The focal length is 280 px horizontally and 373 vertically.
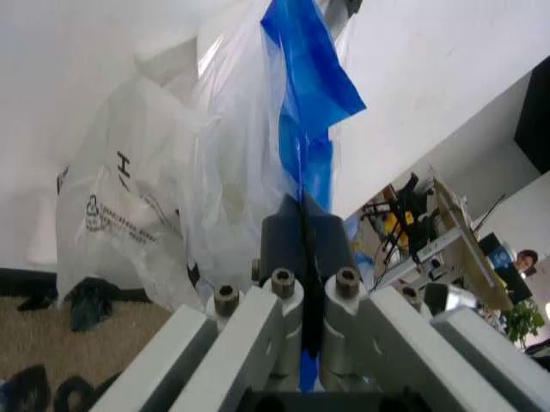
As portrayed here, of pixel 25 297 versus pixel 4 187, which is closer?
pixel 4 187

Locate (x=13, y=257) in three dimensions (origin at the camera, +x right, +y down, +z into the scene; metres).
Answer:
(-0.367, 0.053, 0.383)

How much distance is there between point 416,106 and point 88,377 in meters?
0.683

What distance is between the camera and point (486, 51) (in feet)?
1.621

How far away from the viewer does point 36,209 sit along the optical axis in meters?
0.342

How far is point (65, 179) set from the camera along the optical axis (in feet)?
0.996

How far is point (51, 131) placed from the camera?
28.9 centimetres

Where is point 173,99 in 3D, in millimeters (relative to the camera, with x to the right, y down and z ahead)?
(-103, -82, 280)

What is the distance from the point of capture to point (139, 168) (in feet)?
0.908

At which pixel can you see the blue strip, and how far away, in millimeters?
(305, 93), 128 millimeters

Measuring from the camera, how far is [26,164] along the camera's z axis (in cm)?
30.1

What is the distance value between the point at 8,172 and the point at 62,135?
0.070 m

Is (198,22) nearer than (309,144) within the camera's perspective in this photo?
No

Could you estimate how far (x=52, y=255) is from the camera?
409mm

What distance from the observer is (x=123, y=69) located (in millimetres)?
276

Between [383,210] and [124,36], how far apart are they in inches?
140.94

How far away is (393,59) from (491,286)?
1.499 metres

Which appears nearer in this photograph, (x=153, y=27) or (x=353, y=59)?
(x=153, y=27)
